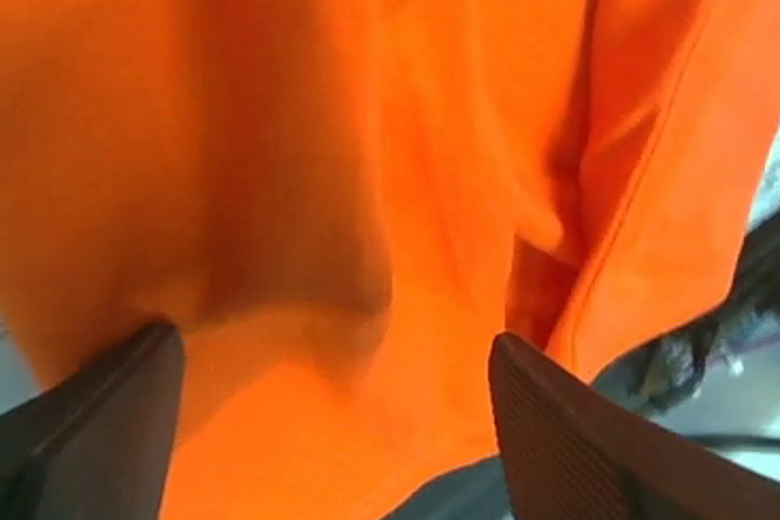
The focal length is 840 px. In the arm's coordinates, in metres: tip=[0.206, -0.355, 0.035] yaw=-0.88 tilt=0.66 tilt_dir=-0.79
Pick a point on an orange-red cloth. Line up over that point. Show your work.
Orange-red cloth: at (235, 28)
Where the gripper would land: (286, 301)
Error right in the picture ≈ -0.003 m
Error up in the picture ≈ 0.059 m
Picture right, in the arm's axes = (cos(yaw), sin(yaw)) = (cos(-0.88), sin(-0.88)) = (0.637, -0.771)
Picture up, in the arm's axes = (-sin(yaw), cos(yaw)) = (0.771, 0.637)
Move = error right × picture right + error up × picture up = -0.003 × (0.637, -0.771) + 0.059 × (0.771, 0.637) = (0.044, 0.040) m
Goal = tip + move = (0.206, -0.355) + (0.044, 0.040) = (0.250, -0.315) m
Distance to move = √(0.044² + 0.040²) = 0.059 m
Lined up to begin with (within 0.02 m)? 0.059 ≥ 0.02, so no
